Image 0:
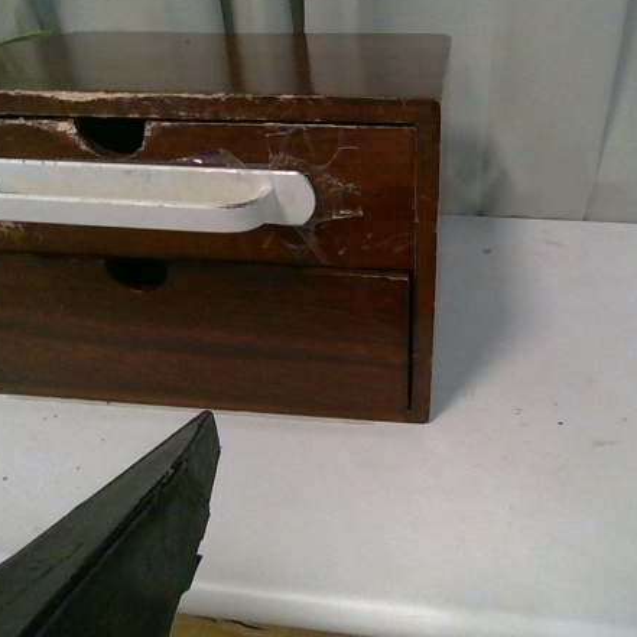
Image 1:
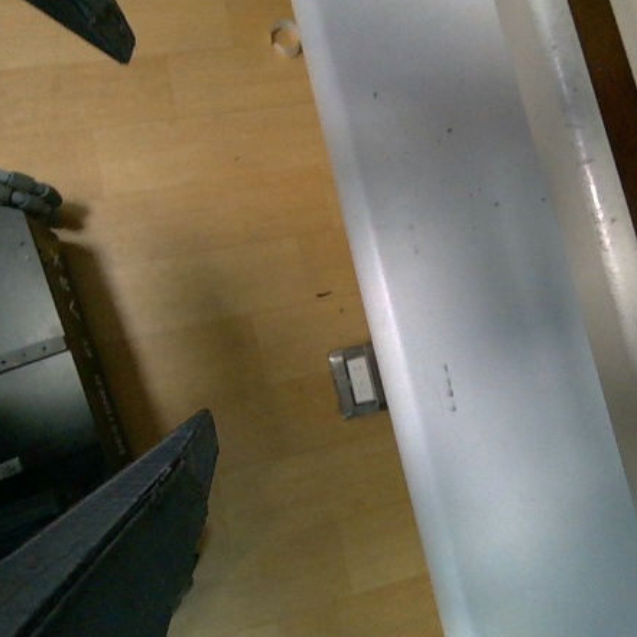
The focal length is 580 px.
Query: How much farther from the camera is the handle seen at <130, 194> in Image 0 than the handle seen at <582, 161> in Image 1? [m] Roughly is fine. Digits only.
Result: 0.20
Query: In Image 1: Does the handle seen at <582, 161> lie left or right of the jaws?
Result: right
